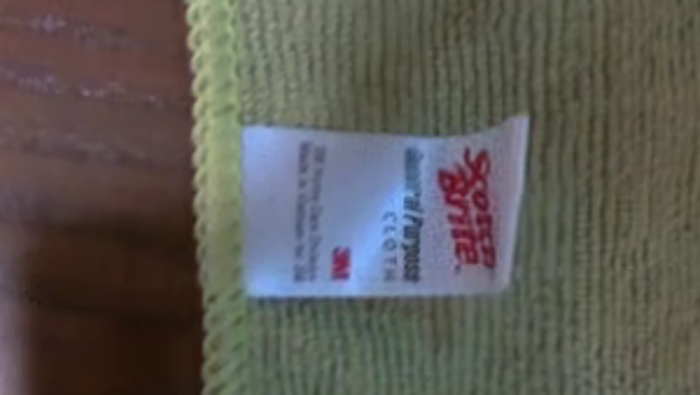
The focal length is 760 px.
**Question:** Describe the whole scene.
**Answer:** A ribbed, yellow-green cloth with a stitched edge lies on a dark brown surface that looks like wood. A white tag sewn to its edge has red Scotch-Brite and 3M logos and the words General Purpose Cloth, all turned sideways. The picture is somewhat blurry.

**Question:** Compute the depth of the spot at pixel (x=311, y=213) in camera coordinates.
**Answer:** The spot at pixel (x=311, y=213) sits about 3.8 inches away.

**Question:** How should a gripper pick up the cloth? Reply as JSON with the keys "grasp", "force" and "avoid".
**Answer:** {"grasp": "pinch a fold of the fabric", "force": "gentle but firm enough not to slip", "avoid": "pulling on the sewn-in tag"}

**Question:** I'd like to know the distance between the white label at (x=383, y=206) and the spot at pixel (x=3, y=10).
**Answer:** About 2.0 inches.

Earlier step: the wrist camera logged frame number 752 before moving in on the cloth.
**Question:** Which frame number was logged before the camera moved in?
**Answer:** Frame 752.

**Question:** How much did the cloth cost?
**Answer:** Can't tell from the photo.

**Question:** I want to know how far the white label at (x=383, y=206) is from the camera.
**Answer:** About 3.8 inches from the camera.

**Question:** What's the camera's distance to the spot at pixel (x=87, y=234)?
**Answer:** About 3.9 inches from the camera.

